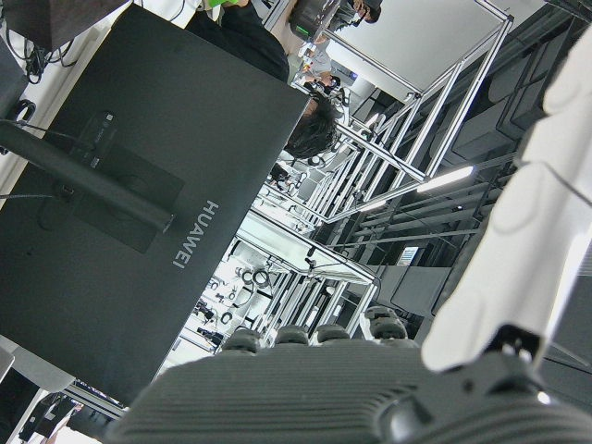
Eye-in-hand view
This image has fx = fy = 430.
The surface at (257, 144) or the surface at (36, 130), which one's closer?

The surface at (257, 144)

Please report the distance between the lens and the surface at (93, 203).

Approximately 621 millimetres

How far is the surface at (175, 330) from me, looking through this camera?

Approximately 613 millimetres

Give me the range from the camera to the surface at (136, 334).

Approximately 611 millimetres

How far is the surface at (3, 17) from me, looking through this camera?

Approximately 561 millimetres

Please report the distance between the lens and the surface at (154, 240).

Approximately 619 millimetres

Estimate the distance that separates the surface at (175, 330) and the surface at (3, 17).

Approximately 480 millimetres

